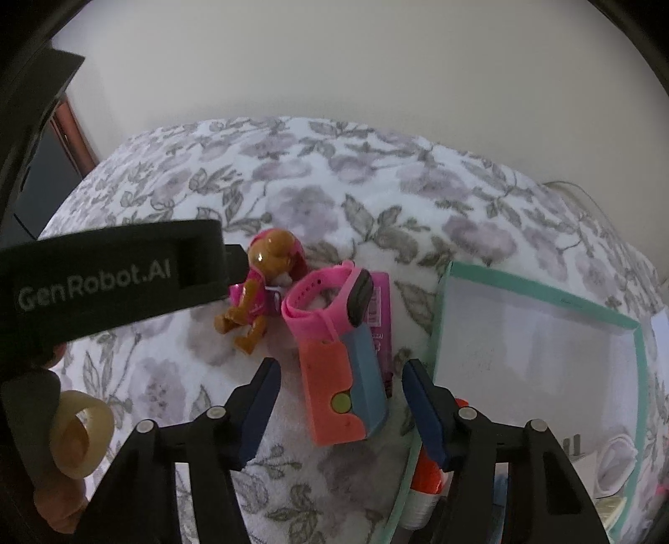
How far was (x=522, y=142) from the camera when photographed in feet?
0.769

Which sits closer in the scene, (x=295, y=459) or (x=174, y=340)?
(x=295, y=459)

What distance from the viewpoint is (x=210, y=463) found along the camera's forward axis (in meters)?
0.050

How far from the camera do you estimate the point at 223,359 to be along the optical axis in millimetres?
154

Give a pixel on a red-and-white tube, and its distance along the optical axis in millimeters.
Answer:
(425,490), 94 millimeters

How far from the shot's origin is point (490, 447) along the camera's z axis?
56 mm

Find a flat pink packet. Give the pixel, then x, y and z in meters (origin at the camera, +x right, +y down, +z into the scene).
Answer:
(381, 310), at (0.026, 0.009, 0.154)

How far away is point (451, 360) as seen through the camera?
0.144m

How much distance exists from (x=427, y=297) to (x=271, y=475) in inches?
5.95

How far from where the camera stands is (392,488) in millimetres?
113

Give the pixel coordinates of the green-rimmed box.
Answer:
(443, 318)

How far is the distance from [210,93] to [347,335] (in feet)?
1.730

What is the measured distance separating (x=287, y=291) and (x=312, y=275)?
0.065ft

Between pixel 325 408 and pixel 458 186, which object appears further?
pixel 458 186

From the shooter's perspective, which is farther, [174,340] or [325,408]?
[174,340]

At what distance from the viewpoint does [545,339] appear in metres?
0.144

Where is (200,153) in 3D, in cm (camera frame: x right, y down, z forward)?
(-20.2, -20.6, 29.5)

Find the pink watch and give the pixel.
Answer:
[330,301]

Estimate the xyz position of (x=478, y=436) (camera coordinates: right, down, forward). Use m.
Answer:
(0.042, 0.043, 0.062)

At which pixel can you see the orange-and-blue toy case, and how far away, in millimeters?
(343,389), 120 millimeters

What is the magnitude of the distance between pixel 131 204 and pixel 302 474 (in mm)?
377

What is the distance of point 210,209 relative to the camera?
0.226 metres
